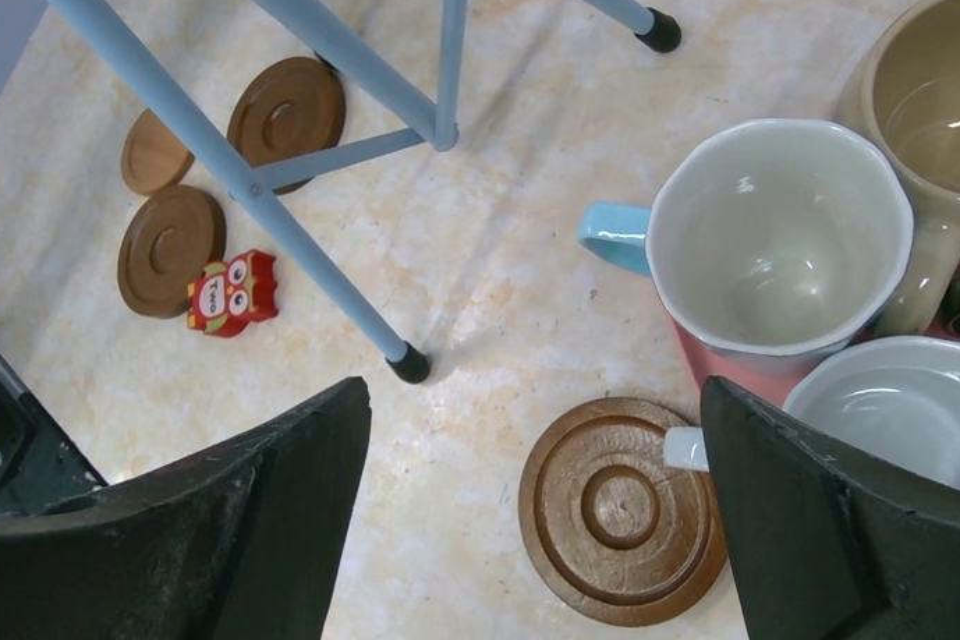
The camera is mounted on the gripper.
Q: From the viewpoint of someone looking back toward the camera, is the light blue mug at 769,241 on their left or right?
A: Left
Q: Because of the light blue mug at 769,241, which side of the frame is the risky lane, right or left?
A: Right
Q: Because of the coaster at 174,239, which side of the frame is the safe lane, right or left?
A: Right
